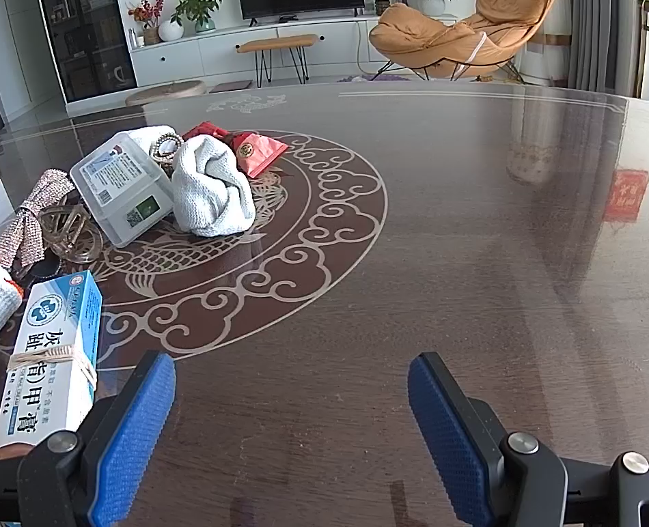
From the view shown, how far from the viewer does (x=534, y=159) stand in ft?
1.126

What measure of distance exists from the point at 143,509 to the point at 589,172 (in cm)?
40.2

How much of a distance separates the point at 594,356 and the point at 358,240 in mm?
156

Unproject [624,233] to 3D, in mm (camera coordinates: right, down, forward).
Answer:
(217, -19, 245)

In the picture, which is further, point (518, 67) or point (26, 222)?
point (518, 67)

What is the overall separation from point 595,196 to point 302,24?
2806 mm

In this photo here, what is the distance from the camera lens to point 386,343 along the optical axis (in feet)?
0.635

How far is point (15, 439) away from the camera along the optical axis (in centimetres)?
12.6

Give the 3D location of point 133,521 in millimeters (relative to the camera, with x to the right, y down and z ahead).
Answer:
(-70, 100, 126)

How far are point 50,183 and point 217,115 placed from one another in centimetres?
29.9

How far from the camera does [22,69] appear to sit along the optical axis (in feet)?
11.818

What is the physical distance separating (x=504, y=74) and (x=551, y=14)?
0.638 meters

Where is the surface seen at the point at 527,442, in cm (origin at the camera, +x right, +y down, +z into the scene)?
(4.2, 3.6, 7.3)

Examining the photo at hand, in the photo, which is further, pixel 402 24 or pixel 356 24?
pixel 356 24

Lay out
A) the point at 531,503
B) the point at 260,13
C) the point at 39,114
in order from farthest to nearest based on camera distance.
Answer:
the point at 39,114
the point at 260,13
the point at 531,503

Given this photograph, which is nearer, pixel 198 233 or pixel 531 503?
pixel 531 503

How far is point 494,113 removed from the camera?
44.6 centimetres

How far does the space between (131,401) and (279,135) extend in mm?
376

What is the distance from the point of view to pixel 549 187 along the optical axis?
11.83 inches

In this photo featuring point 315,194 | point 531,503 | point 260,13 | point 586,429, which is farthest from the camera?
point 260,13

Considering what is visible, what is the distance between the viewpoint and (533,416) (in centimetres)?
15.2

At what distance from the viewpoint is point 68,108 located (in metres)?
3.179

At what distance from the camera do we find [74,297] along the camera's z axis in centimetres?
19.5
